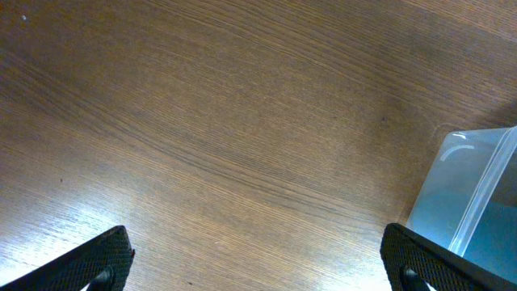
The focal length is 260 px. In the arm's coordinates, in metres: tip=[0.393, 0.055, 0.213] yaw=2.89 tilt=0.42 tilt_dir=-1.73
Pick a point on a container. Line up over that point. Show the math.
Container: pixel (464, 213)
Spot straight below the gripper: (265, 166)
Offset right in the image: about 0.161 m
Offset up in the image: about -0.024 m
Image right, in the arm's axes = (cos(yaw), sin(yaw)) = (cos(2.89), sin(2.89)) = (-0.969, 0.249)
Image up, in the arm's axes = (-sin(yaw), cos(yaw)) = (-0.249, -0.969)
Move = offset right * image right + offset up * image up = 0.161 * (-0.969, 0.249) + (-0.024) * (-0.249, -0.969) = (-0.150, 0.063) m
Goal = tip + move = (0.393, 0.055) + (-0.150, 0.063) = (0.243, 0.118) m
Distance to move = sqrt((-0.150)^2 + 0.063^2) = 0.163 m
Already lined up (within 0.02 m)? 0.163 >= 0.02, so no
